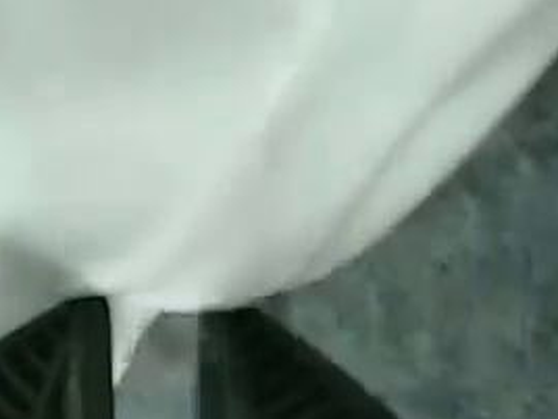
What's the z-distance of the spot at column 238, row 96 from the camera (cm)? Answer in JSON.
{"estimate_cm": 10.7}
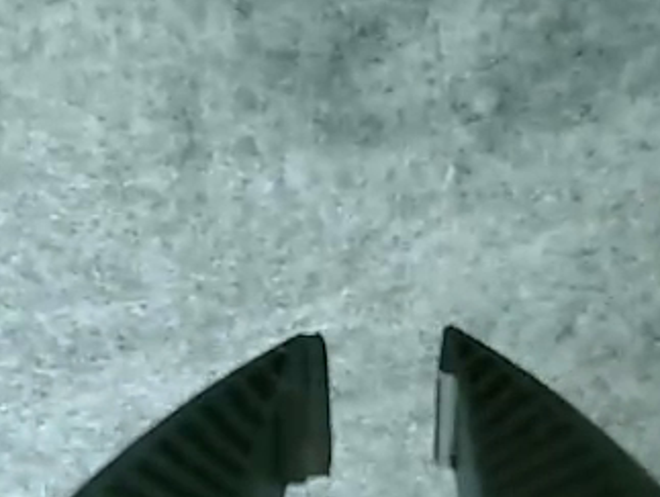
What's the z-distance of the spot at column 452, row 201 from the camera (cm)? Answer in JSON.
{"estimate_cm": 14.8}
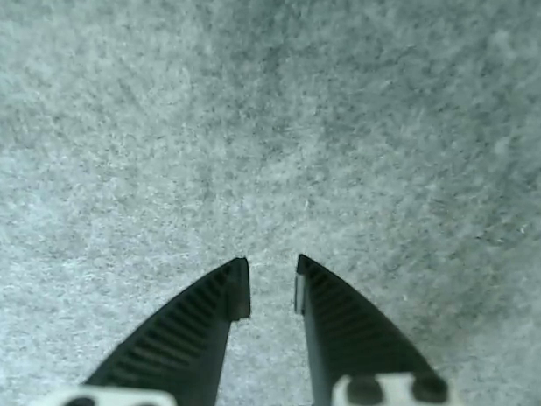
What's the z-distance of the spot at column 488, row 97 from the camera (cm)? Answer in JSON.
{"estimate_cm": 14.3}
